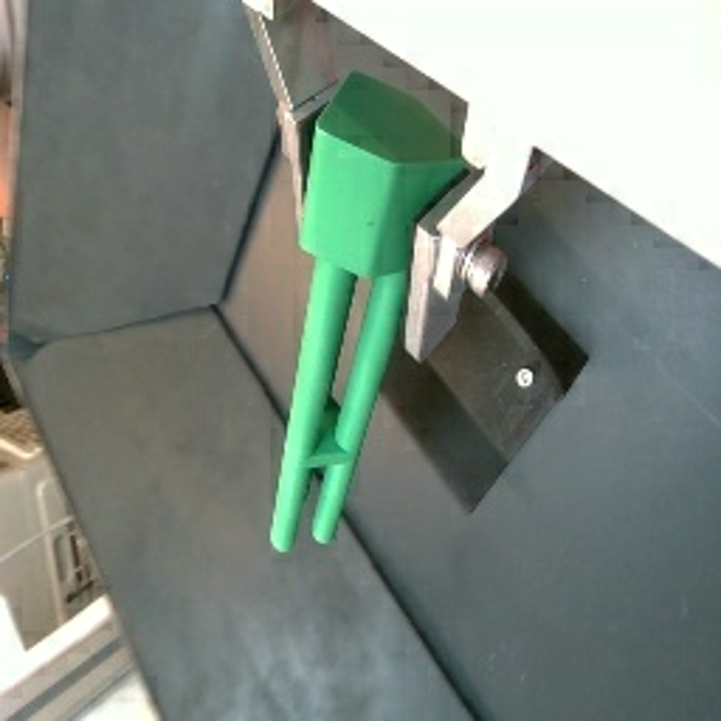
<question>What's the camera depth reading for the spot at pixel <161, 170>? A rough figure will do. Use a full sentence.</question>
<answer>As far as I can tell, the spot at pixel <161, 170> is 410 millimetres from the camera.</answer>
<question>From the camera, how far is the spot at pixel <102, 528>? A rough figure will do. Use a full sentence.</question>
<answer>Measured from the camera, the spot at pixel <102, 528> is 428 millimetres away.</answer>
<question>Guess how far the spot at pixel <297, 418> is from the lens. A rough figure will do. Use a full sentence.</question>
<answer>The spot at pixel <297, 418> lies at roughly 164 millimetres from the camera.</answer>
